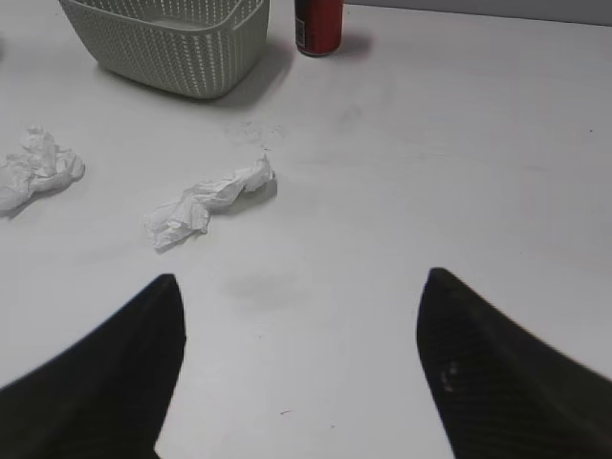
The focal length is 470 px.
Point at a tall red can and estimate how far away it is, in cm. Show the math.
Location: (317, 16)
Edges: (295, 28), (341, 28)
Span in pixels = 341 - 295 = 46 px
Physical span: about 5.3 cm
Distance from the camera = focal length * physical span / span in pixels = 470 * 5.3 / 46 = 54.2 cm
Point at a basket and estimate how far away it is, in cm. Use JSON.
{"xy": [192, 48], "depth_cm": 44.1}
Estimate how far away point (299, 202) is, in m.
0.414
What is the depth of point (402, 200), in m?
0.414
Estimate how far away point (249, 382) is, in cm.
31.6
